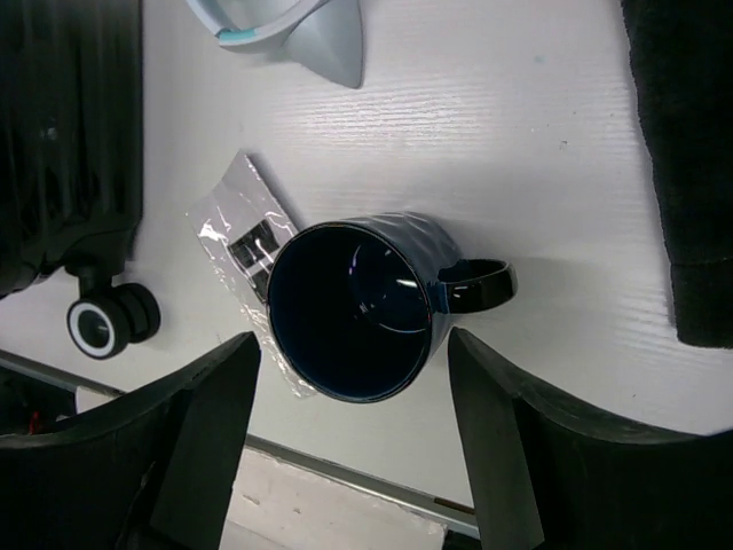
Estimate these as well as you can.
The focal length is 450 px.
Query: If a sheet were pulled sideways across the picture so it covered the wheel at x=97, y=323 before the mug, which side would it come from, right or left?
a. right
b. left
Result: b
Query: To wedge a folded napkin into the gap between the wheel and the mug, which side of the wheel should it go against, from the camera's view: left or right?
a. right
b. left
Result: a
